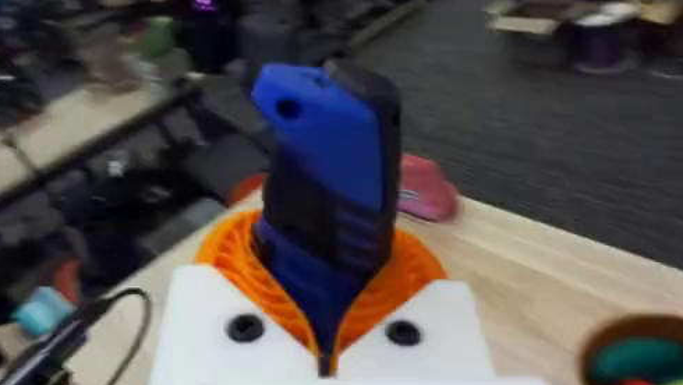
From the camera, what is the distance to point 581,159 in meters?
2.47

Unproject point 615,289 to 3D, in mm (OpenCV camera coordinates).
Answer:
(334, 119, 646)

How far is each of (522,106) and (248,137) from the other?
1752 millimetres

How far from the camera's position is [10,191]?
6.069 ft

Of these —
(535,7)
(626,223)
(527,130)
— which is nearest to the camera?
(626,223)

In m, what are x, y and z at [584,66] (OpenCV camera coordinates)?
(1.464, -0.764, 3.163)

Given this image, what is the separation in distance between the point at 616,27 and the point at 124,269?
9.483 feet

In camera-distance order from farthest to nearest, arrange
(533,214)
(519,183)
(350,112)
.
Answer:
(519,183) → (533,214) → (350,112)

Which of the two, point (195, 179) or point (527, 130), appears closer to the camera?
point (195, 179)

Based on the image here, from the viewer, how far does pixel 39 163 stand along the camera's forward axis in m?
1.93

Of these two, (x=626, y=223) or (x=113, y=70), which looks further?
(x=113, y=70)

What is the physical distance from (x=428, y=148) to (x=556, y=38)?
1173 millimetres

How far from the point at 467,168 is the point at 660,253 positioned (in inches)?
37.87

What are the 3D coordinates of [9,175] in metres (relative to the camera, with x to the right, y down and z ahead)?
(-1.311, -0.069, 1.941)

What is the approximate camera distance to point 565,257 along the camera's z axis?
71.0 cm

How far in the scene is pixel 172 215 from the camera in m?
2.37

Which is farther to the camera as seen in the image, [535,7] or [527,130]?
[535,7]

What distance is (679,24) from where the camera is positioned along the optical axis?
9.361ft

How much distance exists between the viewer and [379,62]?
13.748 feet

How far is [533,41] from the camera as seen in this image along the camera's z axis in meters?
3.42

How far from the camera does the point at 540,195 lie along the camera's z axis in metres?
2.34

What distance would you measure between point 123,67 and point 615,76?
2.68 metres

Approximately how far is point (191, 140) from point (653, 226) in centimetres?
210.8
